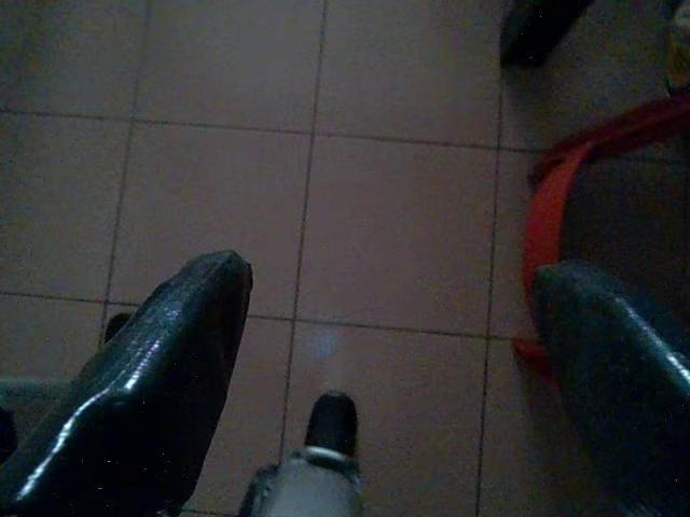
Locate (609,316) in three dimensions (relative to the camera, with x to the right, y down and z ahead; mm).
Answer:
(44, 10, 72)

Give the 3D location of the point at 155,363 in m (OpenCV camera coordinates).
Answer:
(-0.026, 0.015, 0.061)

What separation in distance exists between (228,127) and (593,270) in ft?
2.274

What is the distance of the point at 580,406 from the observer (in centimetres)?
8.1

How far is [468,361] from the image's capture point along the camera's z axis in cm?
65.9

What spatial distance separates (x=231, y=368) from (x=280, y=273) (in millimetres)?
593

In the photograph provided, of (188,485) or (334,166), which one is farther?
(334,166)

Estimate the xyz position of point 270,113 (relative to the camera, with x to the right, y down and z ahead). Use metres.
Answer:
(-0.121, -0.226, 0.705)

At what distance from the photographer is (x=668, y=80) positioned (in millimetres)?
669

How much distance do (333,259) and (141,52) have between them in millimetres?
469

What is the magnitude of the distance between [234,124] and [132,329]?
0.690 m

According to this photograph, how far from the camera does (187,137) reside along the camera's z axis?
2.306ft

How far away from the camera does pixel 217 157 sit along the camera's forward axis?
0.699 m

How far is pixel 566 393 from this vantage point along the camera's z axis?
3.40 inches

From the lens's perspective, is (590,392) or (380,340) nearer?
(590,392)

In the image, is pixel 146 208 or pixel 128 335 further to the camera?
pixel 146 208

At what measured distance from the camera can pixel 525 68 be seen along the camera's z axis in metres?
0.703

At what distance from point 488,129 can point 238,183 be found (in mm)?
408

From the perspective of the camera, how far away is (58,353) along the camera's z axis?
672 mm

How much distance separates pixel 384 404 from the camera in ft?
2.149

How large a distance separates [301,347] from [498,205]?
0.378 metres
